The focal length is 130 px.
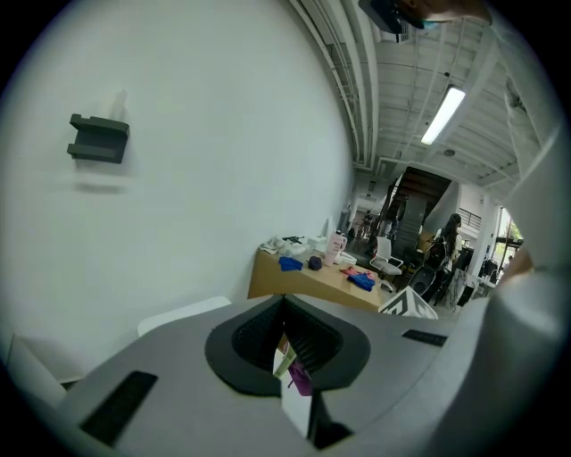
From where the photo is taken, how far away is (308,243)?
134.9cm

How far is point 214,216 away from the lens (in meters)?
0.551

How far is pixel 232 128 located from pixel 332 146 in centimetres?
141.9

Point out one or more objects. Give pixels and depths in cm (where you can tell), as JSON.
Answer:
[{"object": "white wall", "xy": [177, 178], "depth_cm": 37.7}, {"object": "dark bracket", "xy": [97, 137]}]

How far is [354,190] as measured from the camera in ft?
12.114

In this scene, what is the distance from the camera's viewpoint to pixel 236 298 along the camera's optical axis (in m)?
0.830

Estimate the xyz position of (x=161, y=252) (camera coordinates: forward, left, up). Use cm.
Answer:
(39.0, 44.8, -8.1)

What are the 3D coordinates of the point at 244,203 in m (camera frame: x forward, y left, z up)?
(0.677, 0.205, 0.135)

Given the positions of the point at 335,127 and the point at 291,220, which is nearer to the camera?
the point at 291,220

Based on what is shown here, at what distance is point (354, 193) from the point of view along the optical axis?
3715 millimetres

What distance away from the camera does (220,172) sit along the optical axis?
0.511 meters

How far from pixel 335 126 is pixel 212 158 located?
1.695 metres

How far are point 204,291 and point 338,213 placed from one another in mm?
2869

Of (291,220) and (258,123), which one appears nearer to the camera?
(258,123)

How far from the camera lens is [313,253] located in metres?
1.093

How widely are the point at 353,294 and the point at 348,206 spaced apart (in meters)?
3.297

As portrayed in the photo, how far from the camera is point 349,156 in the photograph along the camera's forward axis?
94.07 inches

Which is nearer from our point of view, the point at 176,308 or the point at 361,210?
the point at 176,308
